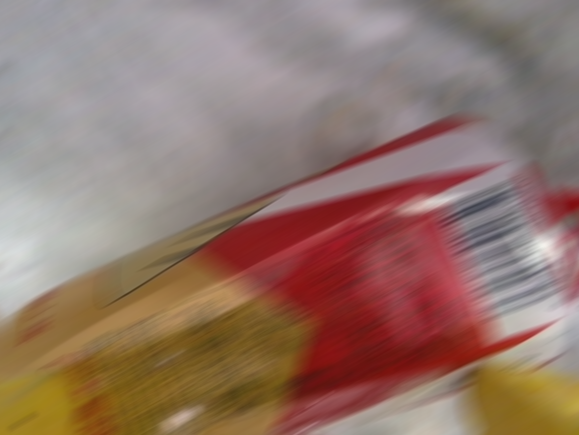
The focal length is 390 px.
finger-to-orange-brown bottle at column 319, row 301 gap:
1.0 inches
